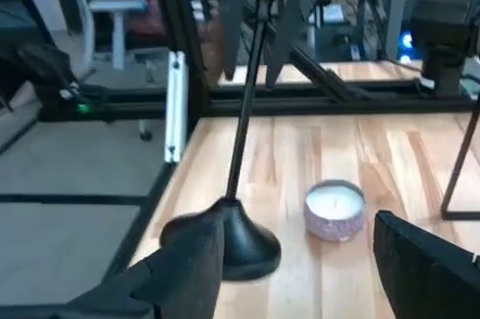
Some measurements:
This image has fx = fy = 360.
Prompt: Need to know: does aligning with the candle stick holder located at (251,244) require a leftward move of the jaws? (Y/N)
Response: Y.

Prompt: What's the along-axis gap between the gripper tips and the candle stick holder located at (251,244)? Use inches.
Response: 2.4 in.

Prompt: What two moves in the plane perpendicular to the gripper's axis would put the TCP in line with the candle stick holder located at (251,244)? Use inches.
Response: 0.9 in left, then 1.7 in down.

